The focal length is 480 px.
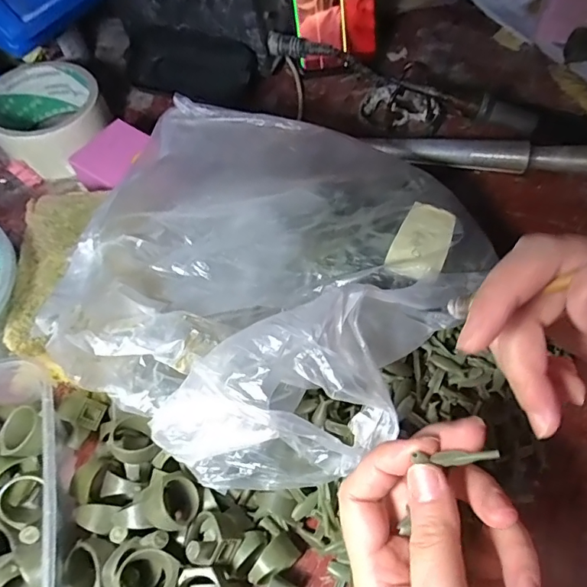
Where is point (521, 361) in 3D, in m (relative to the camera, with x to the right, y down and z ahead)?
(0.097, 0.029, 0.191)

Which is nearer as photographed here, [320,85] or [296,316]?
[296,316]

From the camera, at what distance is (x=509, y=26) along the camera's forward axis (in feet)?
1.632

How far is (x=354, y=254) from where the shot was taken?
0.961 feet

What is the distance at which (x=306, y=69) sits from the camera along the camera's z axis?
46.4 centimetres

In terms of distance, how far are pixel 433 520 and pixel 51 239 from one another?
0.941 ft

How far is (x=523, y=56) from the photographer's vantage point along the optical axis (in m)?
0.469

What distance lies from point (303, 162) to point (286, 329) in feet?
0.422

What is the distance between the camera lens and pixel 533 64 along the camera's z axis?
45.8 centimetres

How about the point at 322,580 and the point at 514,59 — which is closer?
the point at 322,580

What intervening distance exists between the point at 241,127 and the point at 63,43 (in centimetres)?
24.4

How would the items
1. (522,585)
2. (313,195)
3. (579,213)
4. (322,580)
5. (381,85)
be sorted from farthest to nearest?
(381,85), (579,213), (313,195), (322,580), (522,585)

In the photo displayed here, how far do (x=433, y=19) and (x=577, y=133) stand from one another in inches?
7.85

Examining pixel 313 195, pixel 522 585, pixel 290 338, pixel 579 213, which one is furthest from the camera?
pixel 579 213

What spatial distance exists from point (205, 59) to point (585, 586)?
0.480m

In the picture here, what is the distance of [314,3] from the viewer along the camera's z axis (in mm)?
431

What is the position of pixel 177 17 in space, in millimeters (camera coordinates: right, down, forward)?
(-93, -230, 449)

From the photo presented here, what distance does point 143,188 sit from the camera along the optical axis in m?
0.279

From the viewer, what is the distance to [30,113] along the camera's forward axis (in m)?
0.455

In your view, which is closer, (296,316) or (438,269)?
(296,316)

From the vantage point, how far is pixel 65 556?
247mm

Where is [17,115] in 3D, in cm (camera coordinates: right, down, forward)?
(-22.1, -14.2, 44.5)

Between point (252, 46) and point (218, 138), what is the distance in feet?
0.532
